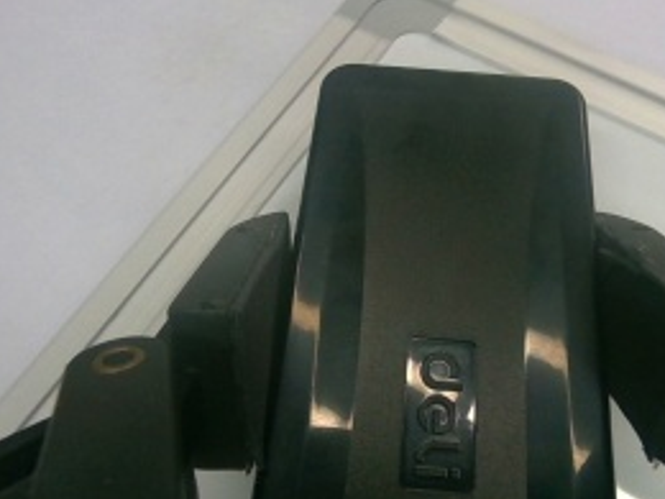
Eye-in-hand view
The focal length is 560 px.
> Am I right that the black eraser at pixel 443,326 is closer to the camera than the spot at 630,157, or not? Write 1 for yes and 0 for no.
1
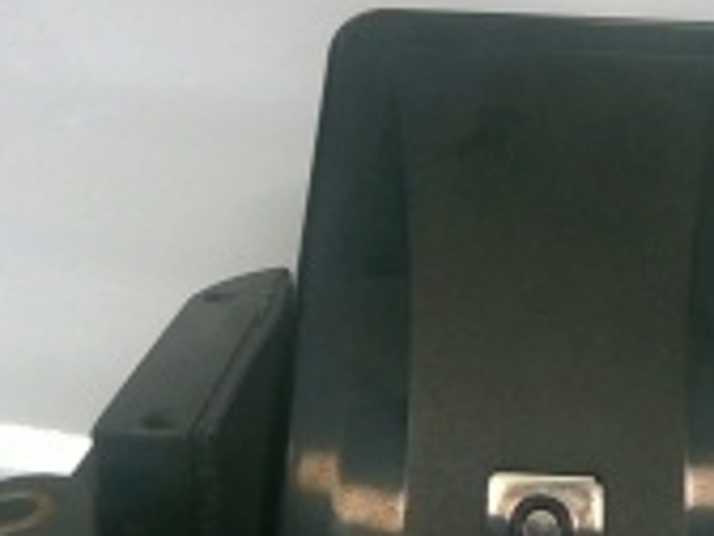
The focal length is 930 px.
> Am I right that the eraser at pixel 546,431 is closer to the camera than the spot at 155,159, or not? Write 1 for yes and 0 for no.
1
